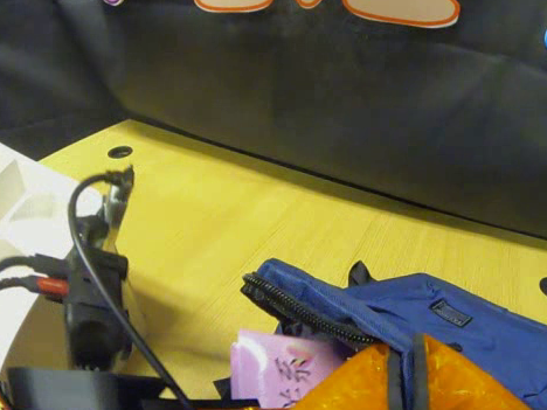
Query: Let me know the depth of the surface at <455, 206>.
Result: 551 mm.
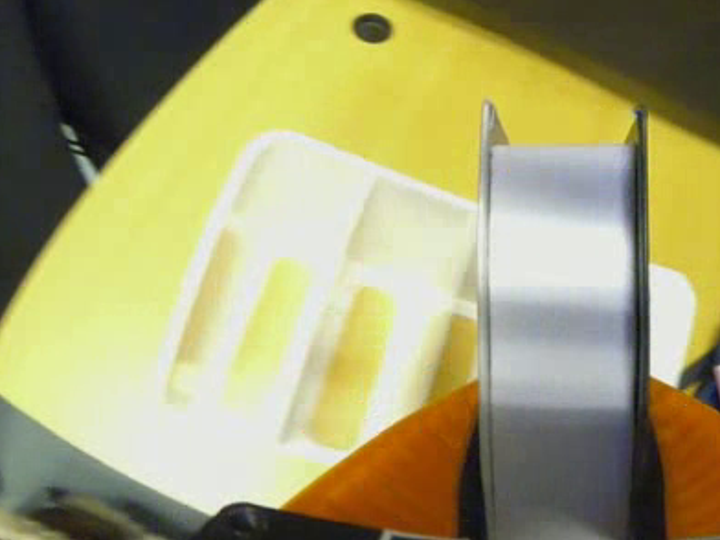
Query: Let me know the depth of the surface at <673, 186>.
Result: 665 mm.
